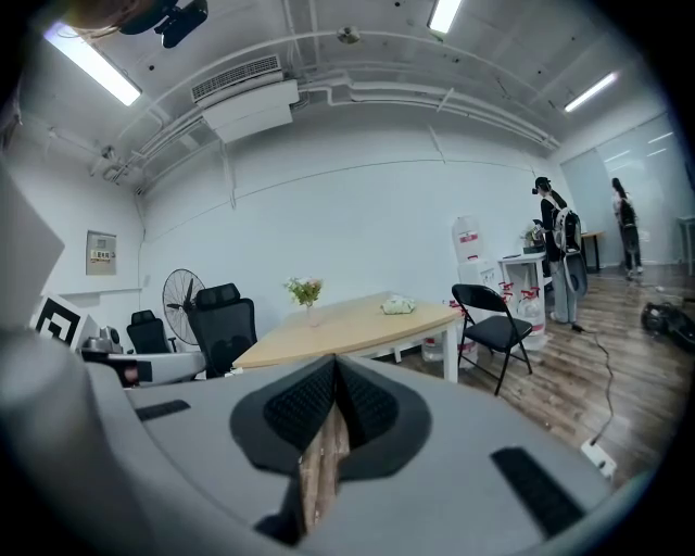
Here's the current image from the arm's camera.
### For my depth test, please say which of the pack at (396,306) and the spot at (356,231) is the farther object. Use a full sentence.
Of the two, the pack at (396,306) and the spot at (356,231), the farther is the spot at (356,231).

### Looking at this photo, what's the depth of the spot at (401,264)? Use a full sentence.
The distance between the camera and the spot at (401,264) comes out to 158 centimetres.

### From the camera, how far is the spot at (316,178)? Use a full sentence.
The image puts the spot at (316,178) at a depth of 156 centimetres.

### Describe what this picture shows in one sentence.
A wide fisheye view from a gripper shows a white-walled room with a light wooden table holding a vase of flowers, several black chairs, a large fan, water bottles, and a person wearing a headset and backpack near a glass wall on the right.

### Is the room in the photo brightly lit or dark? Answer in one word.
Bright

